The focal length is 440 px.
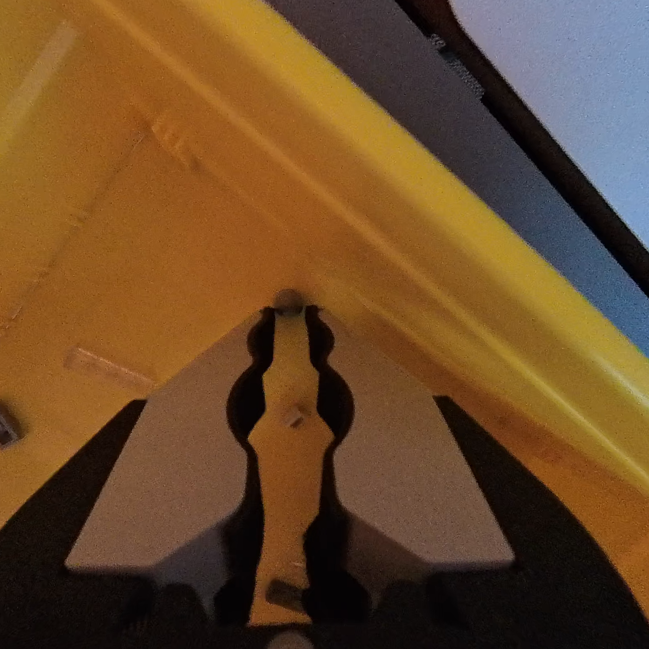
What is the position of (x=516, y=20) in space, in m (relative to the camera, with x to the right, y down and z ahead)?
(0.060, -0.094, 0.151)

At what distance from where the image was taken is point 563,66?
155mm

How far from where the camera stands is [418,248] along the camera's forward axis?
0.238 ft

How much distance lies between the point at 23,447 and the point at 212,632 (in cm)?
14.4

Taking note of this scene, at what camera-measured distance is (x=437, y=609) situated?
6.0cm

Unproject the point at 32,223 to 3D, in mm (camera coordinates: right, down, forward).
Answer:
(-84, -28, 124)

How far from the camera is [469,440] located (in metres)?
0.085

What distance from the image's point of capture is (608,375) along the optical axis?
0.212ft

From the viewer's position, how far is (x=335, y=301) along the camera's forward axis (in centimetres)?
16.0

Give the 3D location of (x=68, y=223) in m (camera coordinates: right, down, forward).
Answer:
(-0.083, -0.031, 0.141)

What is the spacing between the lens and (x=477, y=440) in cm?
8.5

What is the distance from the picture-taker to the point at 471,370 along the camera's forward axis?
13.6 centimetres

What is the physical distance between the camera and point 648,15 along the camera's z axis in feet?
0.509
